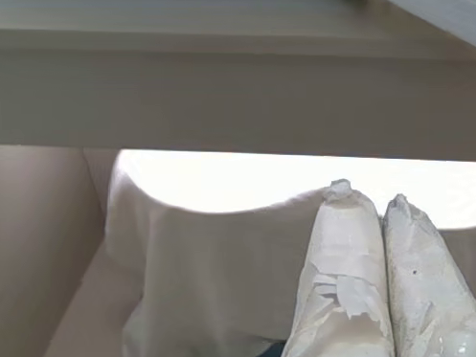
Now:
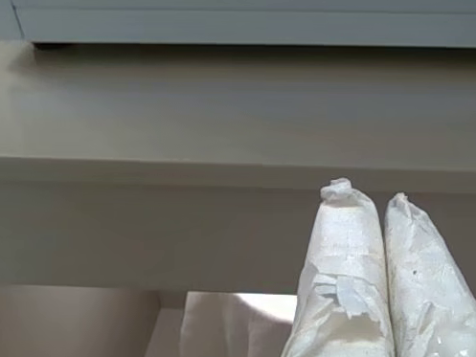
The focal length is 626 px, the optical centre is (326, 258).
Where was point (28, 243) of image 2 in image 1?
out of view
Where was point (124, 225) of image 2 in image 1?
[8, 85]
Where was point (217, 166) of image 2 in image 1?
[65, 32]
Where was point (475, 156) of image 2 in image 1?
[251, 27]
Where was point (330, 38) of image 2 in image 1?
out of view
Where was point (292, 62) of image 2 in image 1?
out of view
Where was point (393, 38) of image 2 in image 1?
out of view
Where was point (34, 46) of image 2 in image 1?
out of view
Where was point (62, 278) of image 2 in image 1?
out of view
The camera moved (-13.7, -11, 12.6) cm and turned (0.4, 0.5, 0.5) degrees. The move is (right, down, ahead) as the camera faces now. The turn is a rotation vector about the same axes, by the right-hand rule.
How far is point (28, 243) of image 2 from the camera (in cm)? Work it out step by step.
In image 1: out of view, so can't triangulate
Depth ≈ 36.8 cm
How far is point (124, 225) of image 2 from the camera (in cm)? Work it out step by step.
In image 1: (8, 85)
Lens distortion: small
Without the rotation = (8, 85) rotated by (-0.4, -0.5, -0.5) degrees = (0, 92)
Shift in y = 92 − 225 = -133 px
Pixels from centre = 92 − 258 = -166 px
Depth = (focal length × move down − pixels from centre × move ahead) ÷ shift = (626 × (-11) − (-166) × 12.6) ÷ (-133) = (-6886 − (-2091.6)) ÷ (-133) = -4794.4 ÷ (-133) = 36.0 cm
